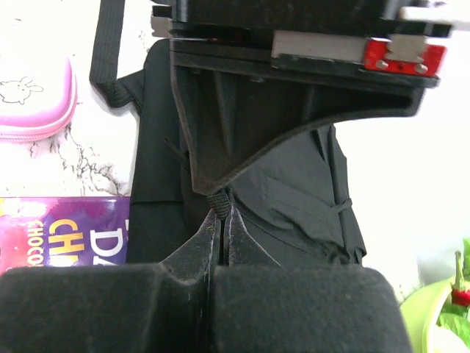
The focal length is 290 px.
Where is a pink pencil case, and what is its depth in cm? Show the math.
Pixel: (38, 86)
Edges: (38, 53), (38, 140)
Size in pixels = 140 - 53 = 87 px
Actual size: about 6.8 cm
Depth = focal length * actual size / size in pixels = 290 * 6.8 / 87 = 22.7 cm
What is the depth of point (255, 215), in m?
0.291
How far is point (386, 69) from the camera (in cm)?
8.3
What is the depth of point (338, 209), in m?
0.364
